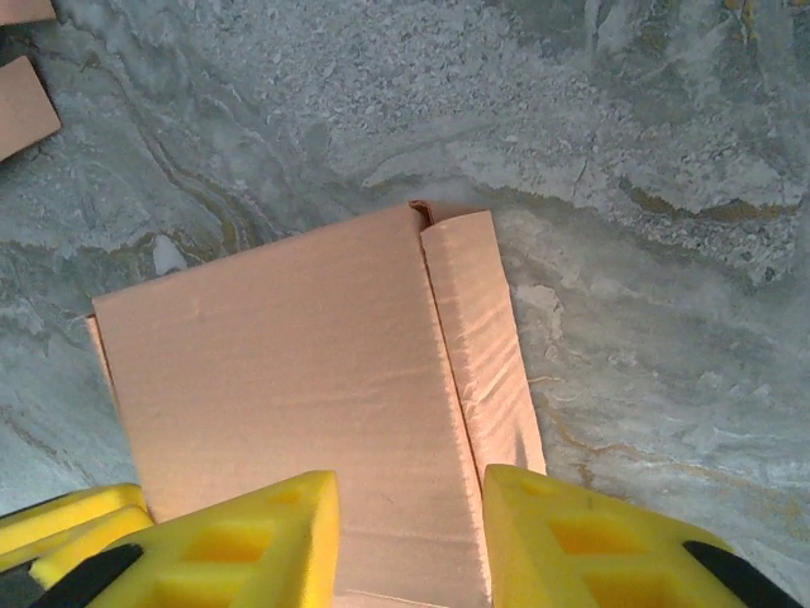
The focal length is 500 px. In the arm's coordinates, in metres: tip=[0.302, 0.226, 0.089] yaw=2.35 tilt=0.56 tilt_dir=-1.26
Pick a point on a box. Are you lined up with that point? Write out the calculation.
Box: at (349, 348)
Going straight down, the gripper lands at: (473, 427)
Error right in the picture ≈ -0.034 m
Error up in the picture ≈ 0.017 m
Picture right, in the arm's axes = (cos(yaw), sin(yaw)) = (cos(2.35), sin(2.35)) = (-0.703, 0.711)
Picture up, in the arm's axes = (-sin(yaw), cos(yaw)) = (-0.711, -0.703)
Move = error right × picture right + error up × picture up = -0.034 × (-0.703, 0.711) + 0.017 × (-0.711, -0.703) = (0.012, -0.036) m
New position = tip + move = (0.302, 0.226) + (0.012, -0.036) = (0.314, 0.190) m
Distance to move = √(0.012² + (-0.036)²) = 0.038 m
Lined up (within 0.02 m)? 0.038 ≥ 0.02, so no
